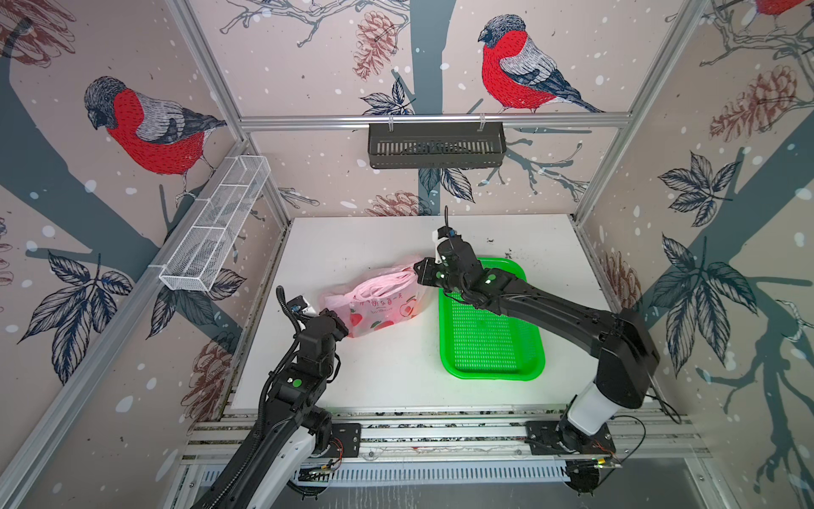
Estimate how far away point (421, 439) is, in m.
0.754
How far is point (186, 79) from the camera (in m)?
0.789
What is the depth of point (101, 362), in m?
0.515
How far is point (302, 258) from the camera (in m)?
1.127
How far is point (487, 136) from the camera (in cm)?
96.0
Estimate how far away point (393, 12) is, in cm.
78.6
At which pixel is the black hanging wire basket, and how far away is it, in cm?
(404, 146), 110.3 cm
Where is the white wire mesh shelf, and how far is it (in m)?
(212, 226), 0.794 m
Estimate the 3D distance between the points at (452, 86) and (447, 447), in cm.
97.5
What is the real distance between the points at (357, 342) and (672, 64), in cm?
115.7
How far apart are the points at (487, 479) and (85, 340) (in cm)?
83.7
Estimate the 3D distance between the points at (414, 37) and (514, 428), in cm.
105.6
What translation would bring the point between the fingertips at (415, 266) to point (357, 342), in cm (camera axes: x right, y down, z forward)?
-17.0, 22.9, 7.9
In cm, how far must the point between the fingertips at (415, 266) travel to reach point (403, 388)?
33.1
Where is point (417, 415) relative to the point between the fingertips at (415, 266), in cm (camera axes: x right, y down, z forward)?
0.6, 38.9, -1.8
